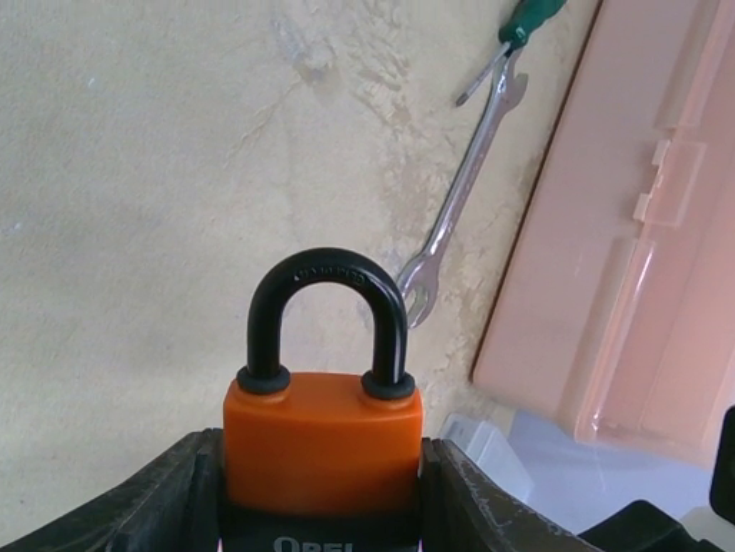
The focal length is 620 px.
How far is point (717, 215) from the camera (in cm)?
46.3
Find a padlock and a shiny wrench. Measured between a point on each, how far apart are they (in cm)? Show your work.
Padlock: pixel (322, 429), depth ≈ 12.3 cm
Shiny wrench: pixel (419, 275), depth ≈ 42.9 cm
Gap in the image plane ≈ 8.4 cm
Depth gap = 42.9 − 12.3 = 30.6 cm
Straight-line distance = √(gap in the image plane² + depth gap²) = √(8.4² + 30.6²) = 31.7 cm
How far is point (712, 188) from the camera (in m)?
0.467
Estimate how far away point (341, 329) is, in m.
0.382
